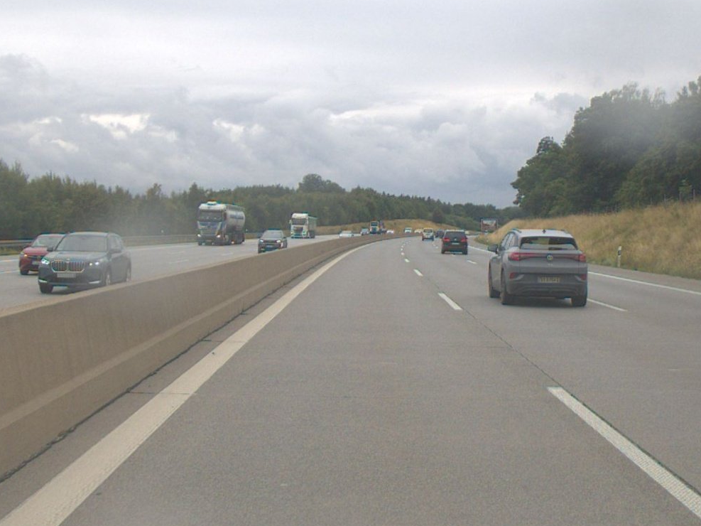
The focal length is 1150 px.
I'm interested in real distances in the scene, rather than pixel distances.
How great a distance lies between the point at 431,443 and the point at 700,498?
222cm

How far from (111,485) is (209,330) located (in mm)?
9617

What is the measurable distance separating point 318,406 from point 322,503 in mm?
3500

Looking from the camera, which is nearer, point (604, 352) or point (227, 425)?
point (227, 425)

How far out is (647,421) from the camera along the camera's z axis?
9525 millimetres

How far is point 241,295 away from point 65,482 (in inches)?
562

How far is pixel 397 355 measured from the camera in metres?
14.3

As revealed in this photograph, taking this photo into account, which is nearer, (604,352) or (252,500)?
(252,500)

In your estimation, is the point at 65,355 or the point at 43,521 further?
the point at 65,355

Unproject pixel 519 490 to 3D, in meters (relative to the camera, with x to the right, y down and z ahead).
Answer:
(1.01, 1.30, 6.89)

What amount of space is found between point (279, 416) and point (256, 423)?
451 millimetres

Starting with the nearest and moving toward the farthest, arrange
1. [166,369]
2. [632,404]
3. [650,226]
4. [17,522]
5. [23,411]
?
[17,522]
[23,411]
[632,404]
[166,369]
[650,226]

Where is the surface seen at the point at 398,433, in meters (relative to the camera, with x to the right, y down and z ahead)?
(0.36, 1.23, 8.73)

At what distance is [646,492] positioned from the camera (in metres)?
6.88

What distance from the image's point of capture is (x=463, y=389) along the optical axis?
11.4 m

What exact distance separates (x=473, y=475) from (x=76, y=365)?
11.6 feet

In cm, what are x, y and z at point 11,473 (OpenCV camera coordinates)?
(-209, 124, 717)

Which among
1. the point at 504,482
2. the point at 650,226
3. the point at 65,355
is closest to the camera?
the point at 504,482

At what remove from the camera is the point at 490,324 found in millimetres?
19294

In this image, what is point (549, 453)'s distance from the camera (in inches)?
319

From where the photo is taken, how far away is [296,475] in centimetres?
731

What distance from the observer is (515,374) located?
1262 cm

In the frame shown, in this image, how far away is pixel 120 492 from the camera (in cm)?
673
